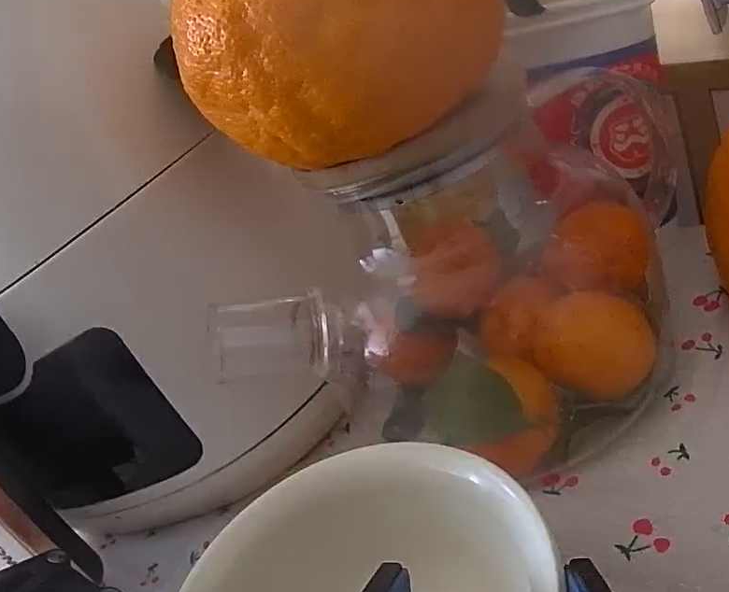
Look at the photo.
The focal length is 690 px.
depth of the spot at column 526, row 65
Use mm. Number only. 273
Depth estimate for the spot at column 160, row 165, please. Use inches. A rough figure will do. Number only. 10
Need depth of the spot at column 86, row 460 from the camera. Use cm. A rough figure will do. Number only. 28
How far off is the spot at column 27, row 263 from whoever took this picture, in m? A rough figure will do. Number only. 0.24
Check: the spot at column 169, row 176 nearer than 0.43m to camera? Yes.
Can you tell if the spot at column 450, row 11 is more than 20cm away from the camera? No.
